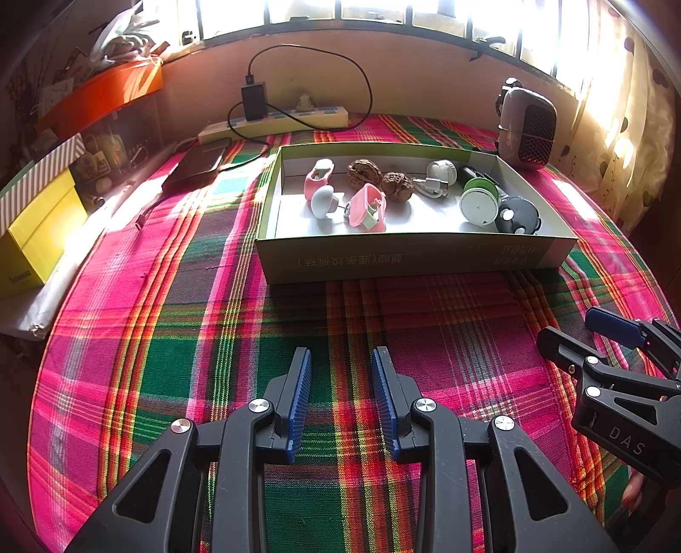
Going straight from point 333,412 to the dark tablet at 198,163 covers 32.5cm.
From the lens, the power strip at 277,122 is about 35.5cm away.
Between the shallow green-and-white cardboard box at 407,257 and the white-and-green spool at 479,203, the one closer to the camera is the shallow green-and-white cardboard box.
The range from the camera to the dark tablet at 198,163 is 27.3cm.
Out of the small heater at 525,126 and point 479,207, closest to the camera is point 479,207.
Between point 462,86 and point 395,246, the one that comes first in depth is point 395,246.
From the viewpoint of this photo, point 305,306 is 15.0cm away.
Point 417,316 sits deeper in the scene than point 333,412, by 3.3cm.
